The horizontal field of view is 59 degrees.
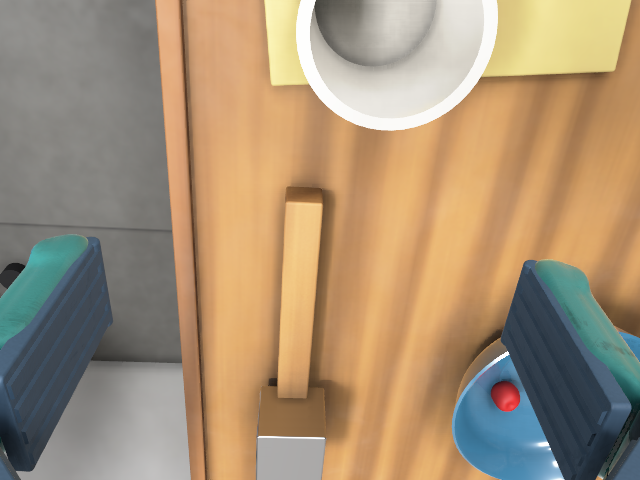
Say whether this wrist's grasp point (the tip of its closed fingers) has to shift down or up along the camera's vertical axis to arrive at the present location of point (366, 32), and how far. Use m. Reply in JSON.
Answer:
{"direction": "up", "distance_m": 0.133}

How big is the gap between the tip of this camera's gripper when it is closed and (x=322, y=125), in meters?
0.261

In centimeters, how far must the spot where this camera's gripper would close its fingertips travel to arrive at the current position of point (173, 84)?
26.3

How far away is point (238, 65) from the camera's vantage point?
35.9 centimetres

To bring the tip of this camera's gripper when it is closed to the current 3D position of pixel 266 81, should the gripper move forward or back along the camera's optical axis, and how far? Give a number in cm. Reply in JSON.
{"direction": "forward", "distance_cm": 22.9}

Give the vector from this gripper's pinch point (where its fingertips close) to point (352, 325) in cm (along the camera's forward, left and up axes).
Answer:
(33.6, -2.9, -6.0)

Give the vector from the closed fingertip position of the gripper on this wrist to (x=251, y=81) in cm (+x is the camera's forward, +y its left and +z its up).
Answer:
(22.9, 4.2, 11.4)

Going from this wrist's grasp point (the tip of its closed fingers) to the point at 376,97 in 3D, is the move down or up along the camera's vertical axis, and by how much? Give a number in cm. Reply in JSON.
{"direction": "up", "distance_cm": 8.6}

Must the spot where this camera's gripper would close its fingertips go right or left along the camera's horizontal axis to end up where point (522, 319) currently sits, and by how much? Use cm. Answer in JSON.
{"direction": "right", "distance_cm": 4.9}

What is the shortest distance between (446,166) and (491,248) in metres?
0.081

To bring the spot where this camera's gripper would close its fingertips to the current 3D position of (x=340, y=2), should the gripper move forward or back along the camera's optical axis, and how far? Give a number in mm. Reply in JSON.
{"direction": "forward", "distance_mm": 187}

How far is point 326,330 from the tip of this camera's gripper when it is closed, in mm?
344

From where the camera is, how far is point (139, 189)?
1.224m

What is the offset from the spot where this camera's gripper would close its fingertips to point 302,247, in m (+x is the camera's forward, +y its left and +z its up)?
(0.264, 0.010, 0.006)

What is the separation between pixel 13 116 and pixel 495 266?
105.4 centimetres

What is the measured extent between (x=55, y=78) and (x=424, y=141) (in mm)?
950

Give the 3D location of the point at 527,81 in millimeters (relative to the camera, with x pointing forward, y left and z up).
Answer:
(370, -136, 104)

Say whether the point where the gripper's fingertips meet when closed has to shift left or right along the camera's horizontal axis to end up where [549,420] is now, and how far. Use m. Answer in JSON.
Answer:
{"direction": "right", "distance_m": 0.048}

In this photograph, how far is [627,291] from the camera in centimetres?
46.2

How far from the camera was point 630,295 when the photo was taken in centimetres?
46.4
